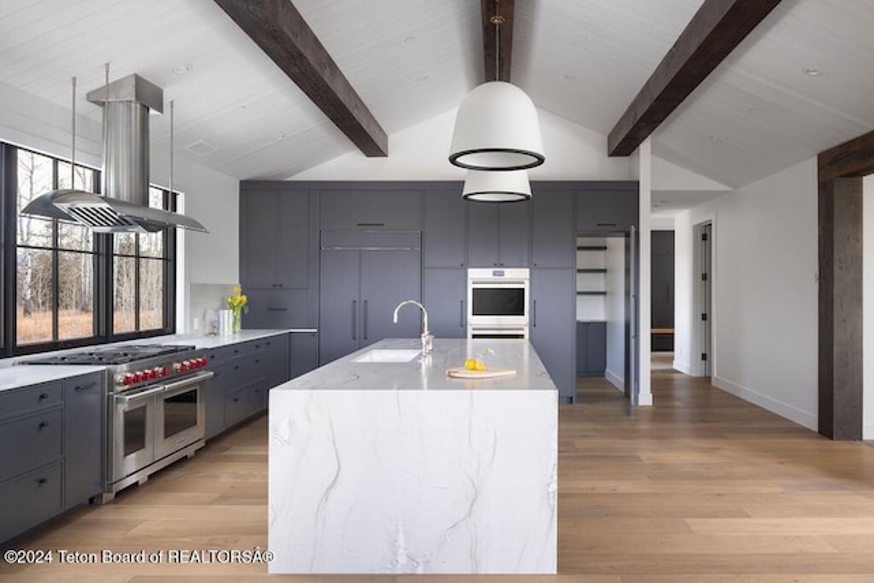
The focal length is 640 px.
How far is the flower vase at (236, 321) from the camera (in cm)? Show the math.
Opposite edges: (236, 309), (237, 333)
Actual size ≈ 24.8 cm
Apparent size = √((237 - 236)² + (333 - 309)²) = 24 px
Distance from the camera = focal length · actual size / apparent size = 640 · 24.8 / 24 = 661.3 cm
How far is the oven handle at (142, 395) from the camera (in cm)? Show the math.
Opposite edges: (115, 401), (163, 390)
Actual size ≈ 29.1 cm
Apparent size = √((163 - 115)² + (401 - 390)²) = 49 px
Distance from the camera = focal length · actual size / apparent size = 640 · 29.1 / 49 = 380.1 cm
